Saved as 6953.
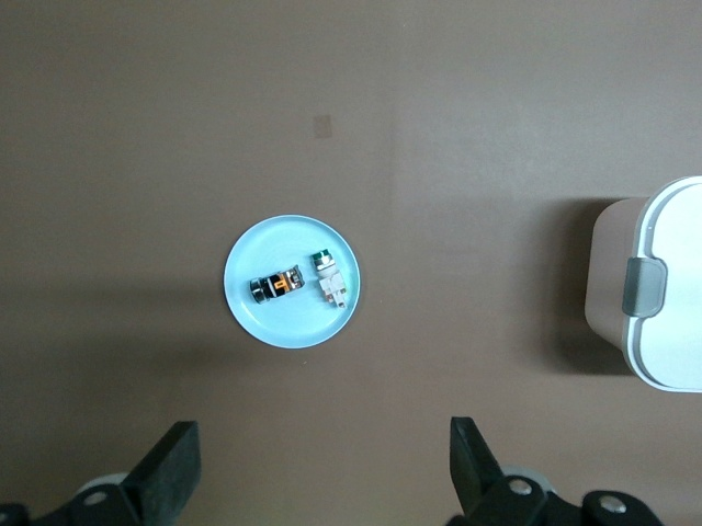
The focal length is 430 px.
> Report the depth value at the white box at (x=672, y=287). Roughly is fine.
45 cm
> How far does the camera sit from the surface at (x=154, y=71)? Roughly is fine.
55 cm
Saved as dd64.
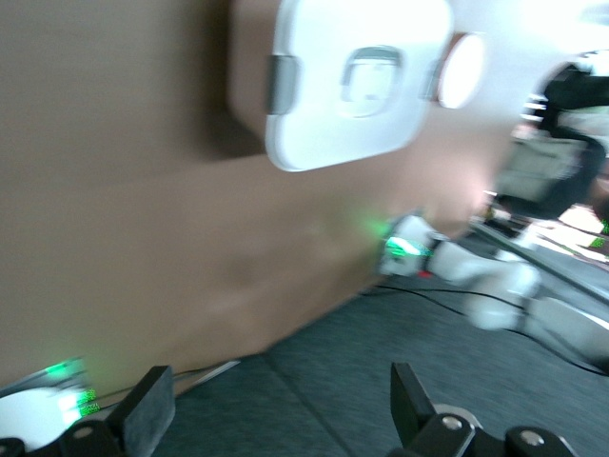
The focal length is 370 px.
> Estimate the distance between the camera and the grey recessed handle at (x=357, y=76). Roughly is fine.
49 cm
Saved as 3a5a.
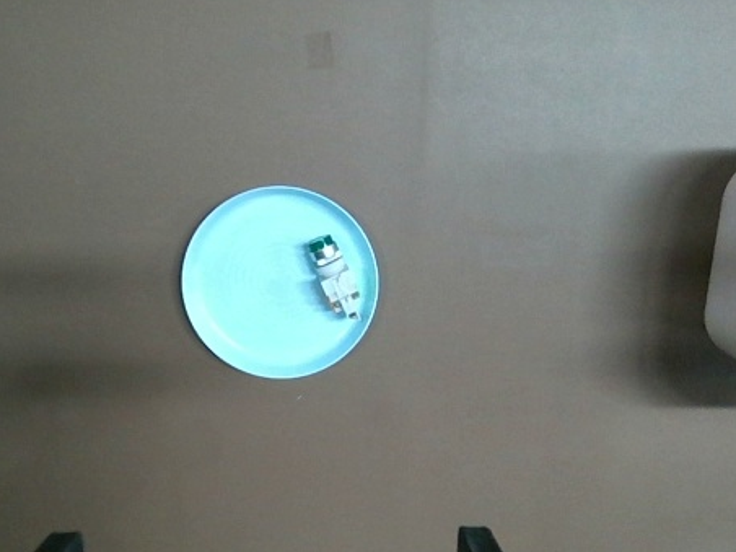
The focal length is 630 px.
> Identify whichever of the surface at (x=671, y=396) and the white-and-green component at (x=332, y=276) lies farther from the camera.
The surface at (x=671, y=396)
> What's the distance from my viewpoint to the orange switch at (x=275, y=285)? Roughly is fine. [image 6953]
56 cm
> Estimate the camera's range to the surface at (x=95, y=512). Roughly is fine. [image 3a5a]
63 cm
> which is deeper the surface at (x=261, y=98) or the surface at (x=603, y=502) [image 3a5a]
The surface at (x=603, y=502)
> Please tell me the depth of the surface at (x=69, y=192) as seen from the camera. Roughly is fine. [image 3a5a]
57 cm
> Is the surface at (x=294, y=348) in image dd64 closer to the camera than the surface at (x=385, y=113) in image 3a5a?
No
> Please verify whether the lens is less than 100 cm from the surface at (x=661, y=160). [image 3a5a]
Yes
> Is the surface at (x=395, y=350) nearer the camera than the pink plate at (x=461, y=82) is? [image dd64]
No
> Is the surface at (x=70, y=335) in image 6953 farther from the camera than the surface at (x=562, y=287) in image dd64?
No
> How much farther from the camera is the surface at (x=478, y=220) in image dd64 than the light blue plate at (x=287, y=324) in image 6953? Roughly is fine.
111 cm
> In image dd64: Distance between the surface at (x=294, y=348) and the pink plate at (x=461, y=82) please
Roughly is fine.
85 cm
